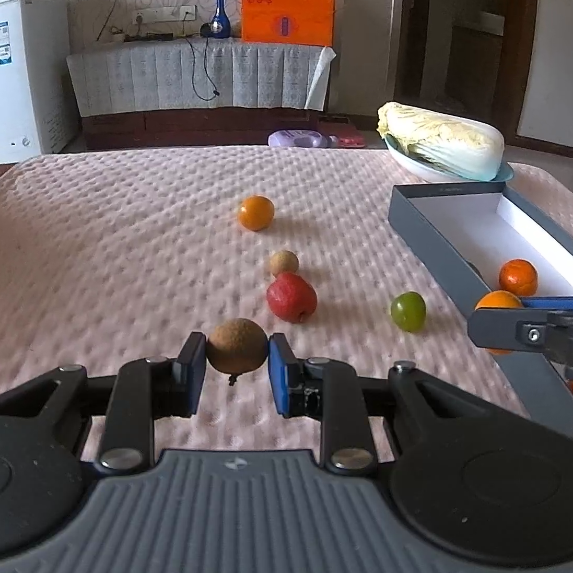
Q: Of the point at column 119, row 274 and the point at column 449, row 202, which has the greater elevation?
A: The point at column 449, row 202 is higher.
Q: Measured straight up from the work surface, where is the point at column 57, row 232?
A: It's 0.0 cm up.
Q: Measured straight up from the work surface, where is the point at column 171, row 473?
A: Its height is 14.4 cm.
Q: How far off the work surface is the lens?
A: The camera is at 20.4 cm.
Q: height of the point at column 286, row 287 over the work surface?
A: It's 2.5 cm up.
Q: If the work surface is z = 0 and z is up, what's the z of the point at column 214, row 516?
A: It's 14.7 cm up.
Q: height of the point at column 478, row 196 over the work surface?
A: Its height is 2.7 cm.
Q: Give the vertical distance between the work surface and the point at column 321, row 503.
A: Its height is 14.5 cm.
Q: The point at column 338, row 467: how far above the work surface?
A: Its height is 14.2 cm.
